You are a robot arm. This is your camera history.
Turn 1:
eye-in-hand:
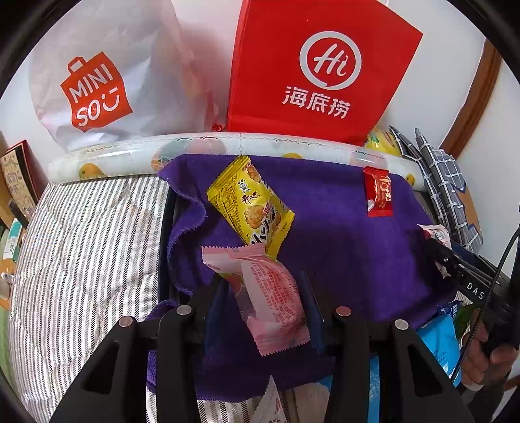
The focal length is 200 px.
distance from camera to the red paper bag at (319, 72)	18.9cm.
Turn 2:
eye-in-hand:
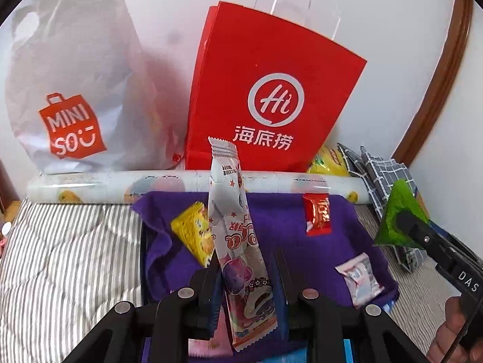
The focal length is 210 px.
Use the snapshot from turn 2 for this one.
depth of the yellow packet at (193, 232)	21.8cm.
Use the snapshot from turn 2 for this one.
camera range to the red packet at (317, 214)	31.9cm.
